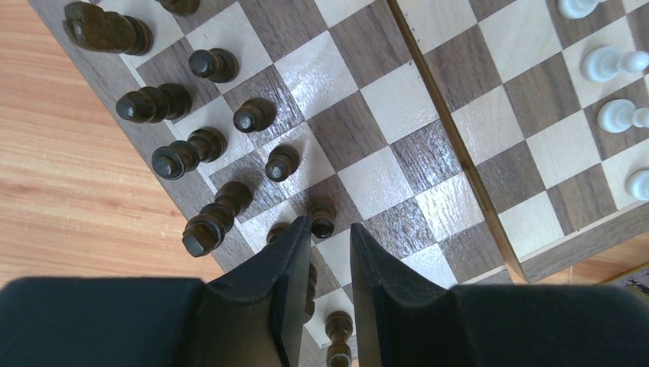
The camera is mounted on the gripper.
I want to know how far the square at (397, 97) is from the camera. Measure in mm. 159 mm
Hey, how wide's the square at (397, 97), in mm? 28 mm
